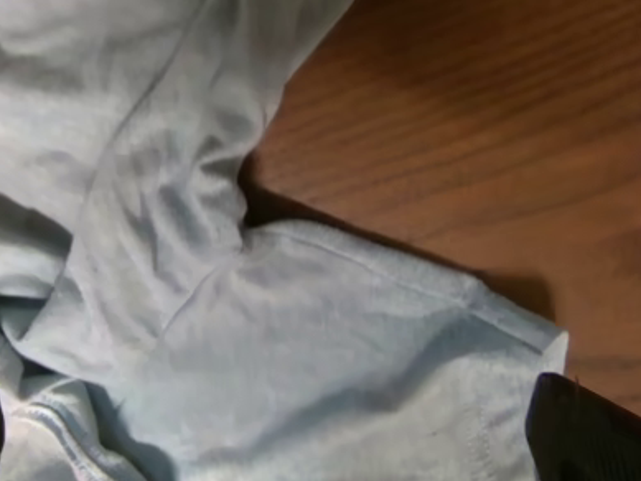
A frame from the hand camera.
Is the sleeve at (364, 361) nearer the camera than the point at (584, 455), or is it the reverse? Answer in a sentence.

Between the sleeve at (364, 361) and the point at (584, 455), the one closer to the camera is the point at (584, 455).

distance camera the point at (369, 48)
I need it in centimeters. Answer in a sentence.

In camera coordinates, the point at (369, 48) has a depth of 17.4 cm.

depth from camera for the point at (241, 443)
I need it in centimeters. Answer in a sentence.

Seen from the camera, the point at (241, 443) lies at a depth of 21.2 cm.

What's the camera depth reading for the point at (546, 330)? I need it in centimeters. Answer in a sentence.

From where the picture was taken, the point at (546, 330) is about 20.0 cm away.

